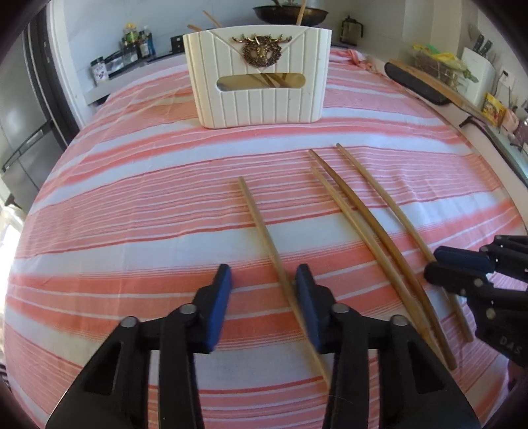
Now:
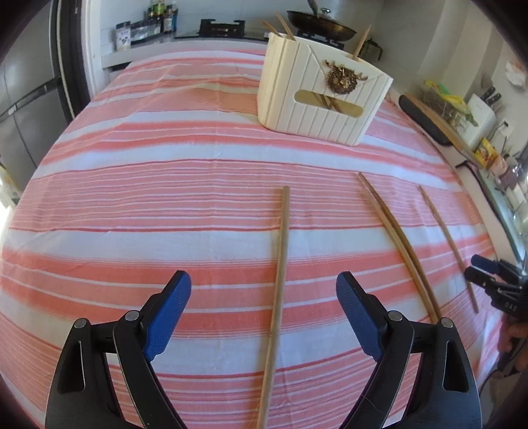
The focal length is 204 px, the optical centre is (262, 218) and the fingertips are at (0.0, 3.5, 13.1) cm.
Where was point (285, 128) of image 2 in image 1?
[223, 122]
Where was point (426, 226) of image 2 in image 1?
[419, 202]
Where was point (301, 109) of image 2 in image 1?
[230, 98]
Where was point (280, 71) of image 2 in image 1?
[194, 66]
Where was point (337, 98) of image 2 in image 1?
[265, 72]
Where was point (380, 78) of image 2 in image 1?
[309, 33]
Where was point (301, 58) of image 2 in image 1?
[206, 46]
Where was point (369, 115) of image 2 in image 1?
[316, 81]
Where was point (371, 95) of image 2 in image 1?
[305, 56]
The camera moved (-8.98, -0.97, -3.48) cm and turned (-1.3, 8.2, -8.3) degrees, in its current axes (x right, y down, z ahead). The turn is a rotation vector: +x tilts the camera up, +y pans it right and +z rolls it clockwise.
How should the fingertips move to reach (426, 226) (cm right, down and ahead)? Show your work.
Same point in image 1: (419, 202)
Lens distortion: too large to triangulate
Depth by eye: about 20.9 cm
Right of the camera: about 22.0 cm
Down from the camera: about 1.1 cm
From the fingertips = (right, down, depth) - fingertips = (22.0, 1.1, 20.9) - (0.0, 3.5, 13.1) = (22.0, -2.4, 7.8) cm
Would the fingertips close on that exact spot? no
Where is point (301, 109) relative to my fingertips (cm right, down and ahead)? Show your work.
Same point in image 1: (230, 98)
Lens distortion: too large to triangulate
Depth by eye: about 22.1 cm
Right of the camera: about 4.7 cm
Down from the camera: about -13.3 cm
From the fingertips = (right, down, depth) - fingertips = (4.7, -13.3, 22.1) - (0.0, 3.5, 13.1) = (4.7, -16.8, 9.0) cm
Would the fingertips close on that exact spot? no
